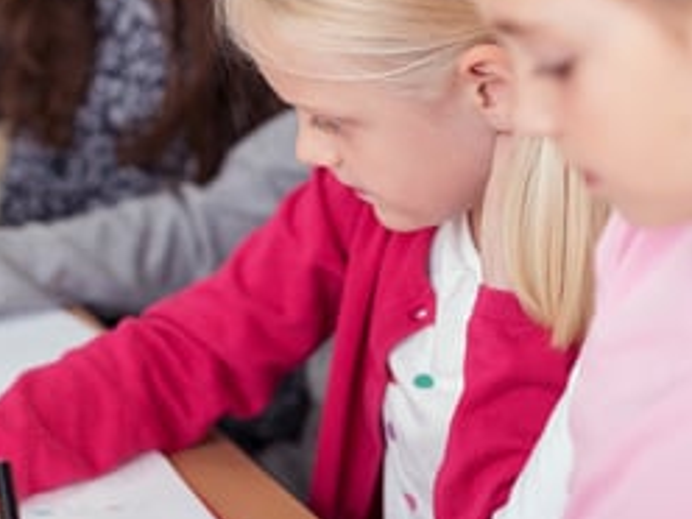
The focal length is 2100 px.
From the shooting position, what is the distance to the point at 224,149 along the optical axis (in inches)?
66.9

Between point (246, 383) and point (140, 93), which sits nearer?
point (246, 383)

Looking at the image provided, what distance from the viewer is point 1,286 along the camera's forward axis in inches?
56.7

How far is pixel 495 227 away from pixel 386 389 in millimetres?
156

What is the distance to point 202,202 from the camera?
159 centimetres

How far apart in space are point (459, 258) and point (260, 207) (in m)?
0.38

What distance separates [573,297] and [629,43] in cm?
33

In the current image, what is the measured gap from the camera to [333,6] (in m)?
1.06

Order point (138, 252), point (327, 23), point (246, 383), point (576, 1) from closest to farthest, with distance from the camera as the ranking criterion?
1. point (576, 1)
2. point (327, 23)
3. point (246, 383)
4. point (138, 252)

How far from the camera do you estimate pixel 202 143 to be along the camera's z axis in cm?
169

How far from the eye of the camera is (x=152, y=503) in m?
1.16

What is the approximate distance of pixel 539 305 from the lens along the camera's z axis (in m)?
1.09

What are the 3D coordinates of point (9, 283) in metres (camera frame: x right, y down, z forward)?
(-0.23, 0.02, 1.45)

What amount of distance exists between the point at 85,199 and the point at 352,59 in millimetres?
739

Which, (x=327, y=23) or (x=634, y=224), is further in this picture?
(x=327, y=23)

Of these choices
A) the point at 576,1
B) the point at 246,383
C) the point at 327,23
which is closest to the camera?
the point at 576,1

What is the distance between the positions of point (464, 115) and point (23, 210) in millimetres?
770

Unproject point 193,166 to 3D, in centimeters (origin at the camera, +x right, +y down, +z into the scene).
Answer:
(-12, -8, 171)

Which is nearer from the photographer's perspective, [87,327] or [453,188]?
[453,188]

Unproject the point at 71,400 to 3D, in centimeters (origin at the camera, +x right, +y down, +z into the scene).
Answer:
(-16, 8, 121)

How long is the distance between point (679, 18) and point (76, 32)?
1.05 metres

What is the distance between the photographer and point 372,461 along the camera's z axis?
128 centimetres

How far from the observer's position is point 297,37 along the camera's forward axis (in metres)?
1.08
